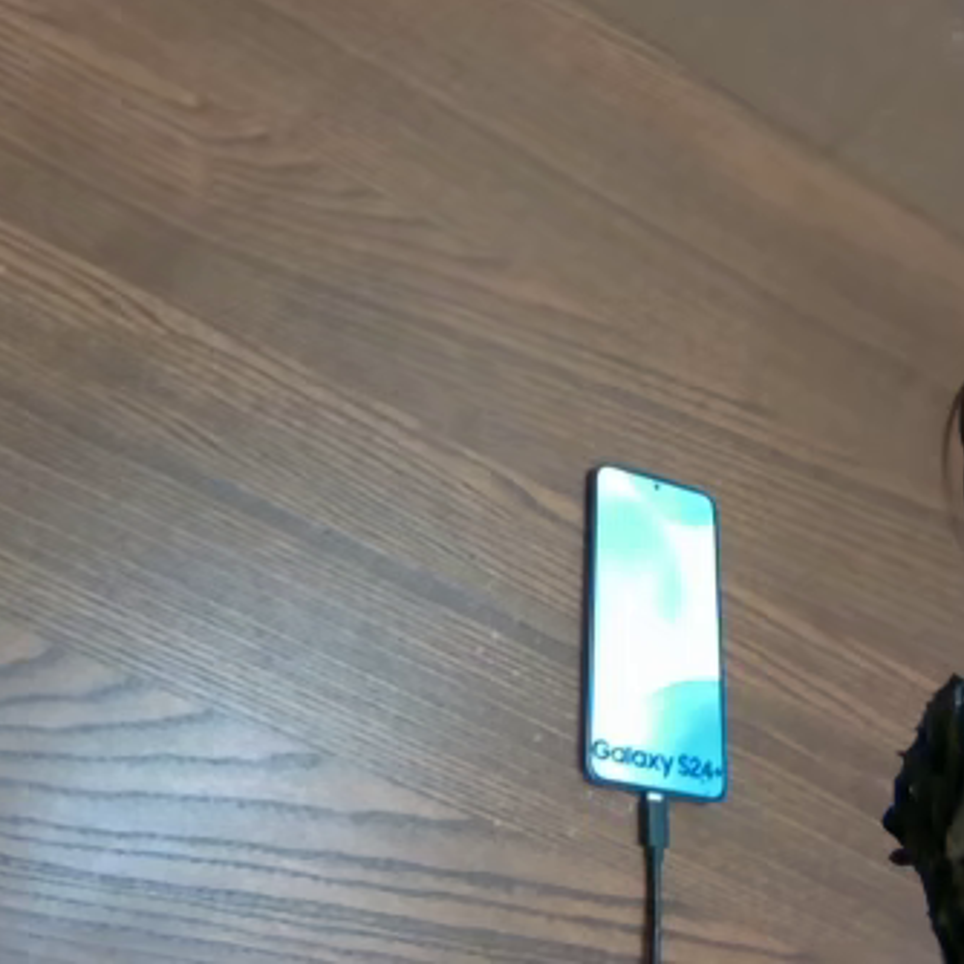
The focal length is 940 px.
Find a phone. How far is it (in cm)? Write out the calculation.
Pixel: (650, 561)
Opposite edges: (656, 788), (660, 480)
Span in pixels = sqrt((660 - 656)^2 + (788 - 480)^2) = 308 px
Actual span ≈ 15.3 cm
Depth = focal length * actual span / span in pixels = 940 * 15.3 / 308 = 46.7 cm
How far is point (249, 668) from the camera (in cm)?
38.0
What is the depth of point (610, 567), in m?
0.460
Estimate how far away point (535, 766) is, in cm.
41.2
